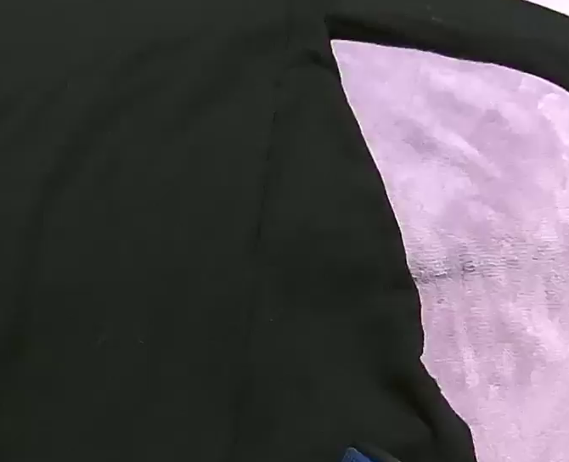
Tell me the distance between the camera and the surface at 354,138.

The depth at the surface at 354,138 is 13.7 inches.

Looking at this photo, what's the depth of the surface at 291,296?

From where the picture was taken, the surface at 291,296 is about 11.4 inches away.

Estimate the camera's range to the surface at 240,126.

The picture puts the surface at 240,126 at a depth of 13.5 inches.

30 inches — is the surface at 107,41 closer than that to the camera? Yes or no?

Yes.

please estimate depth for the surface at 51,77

From where the picture was taken, the surface at 51,77 is about 13.8 inches away.

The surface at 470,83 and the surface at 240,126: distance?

The distance from the surface at 470,83 to the surface at 240,126 is 6.0 inches.

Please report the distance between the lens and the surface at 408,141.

From the lens, the surface at 408,141 is about 13.7 inches away.

